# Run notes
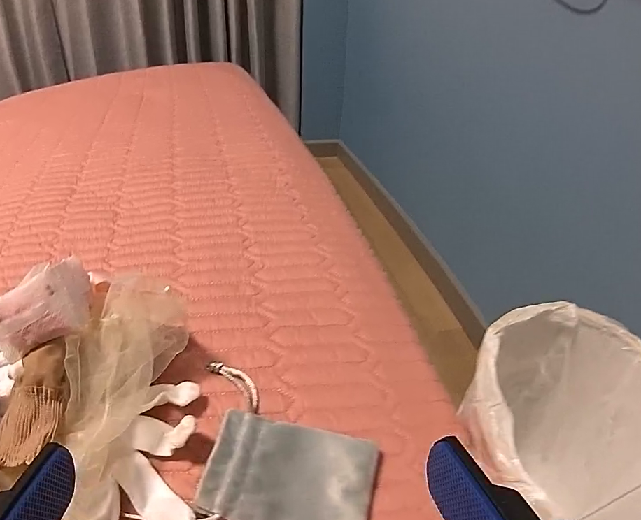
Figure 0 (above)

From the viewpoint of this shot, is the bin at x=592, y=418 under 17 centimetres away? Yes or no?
No.
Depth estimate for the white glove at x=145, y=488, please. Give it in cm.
Depth: 19.6 centimetres.
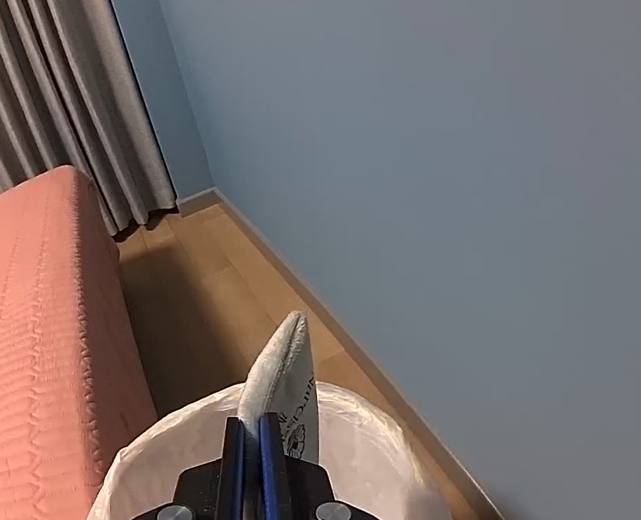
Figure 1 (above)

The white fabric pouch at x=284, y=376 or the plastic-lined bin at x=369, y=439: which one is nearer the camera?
It looks like the white fabric pouch is nearer.
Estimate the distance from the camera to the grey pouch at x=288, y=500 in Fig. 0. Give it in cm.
20.4 centimetres, roughly.
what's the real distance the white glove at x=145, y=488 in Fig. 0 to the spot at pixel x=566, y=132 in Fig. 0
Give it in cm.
I'd say 79.8 centimetres.
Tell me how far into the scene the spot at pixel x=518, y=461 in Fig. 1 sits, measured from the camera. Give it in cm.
Around 54.2 centimetres.
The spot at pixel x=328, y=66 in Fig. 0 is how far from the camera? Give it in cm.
158.2 centimetres or so.
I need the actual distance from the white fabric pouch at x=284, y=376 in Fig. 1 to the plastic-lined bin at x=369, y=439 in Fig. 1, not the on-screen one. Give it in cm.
18.6 centimetres
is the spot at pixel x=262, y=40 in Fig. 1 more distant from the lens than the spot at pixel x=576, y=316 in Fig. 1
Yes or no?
Yes.
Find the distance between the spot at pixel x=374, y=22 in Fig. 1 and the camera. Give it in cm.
It's 48.4 centimetres away.
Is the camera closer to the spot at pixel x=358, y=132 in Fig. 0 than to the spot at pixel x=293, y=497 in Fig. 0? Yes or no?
No.
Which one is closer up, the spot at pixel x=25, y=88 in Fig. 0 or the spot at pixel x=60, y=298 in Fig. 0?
It looks like the spot at pixel x=60, y=298 in Fig. 0 is nearer.
